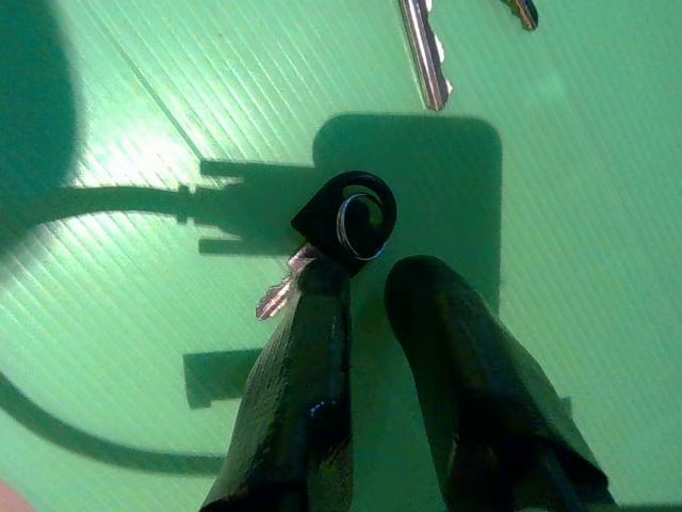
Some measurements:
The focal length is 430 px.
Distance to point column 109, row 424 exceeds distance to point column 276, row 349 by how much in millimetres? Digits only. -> 37
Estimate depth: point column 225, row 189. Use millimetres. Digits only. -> 105
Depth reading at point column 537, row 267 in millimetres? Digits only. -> 124
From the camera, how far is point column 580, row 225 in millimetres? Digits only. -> 124
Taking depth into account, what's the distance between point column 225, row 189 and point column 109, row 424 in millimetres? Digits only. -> 66
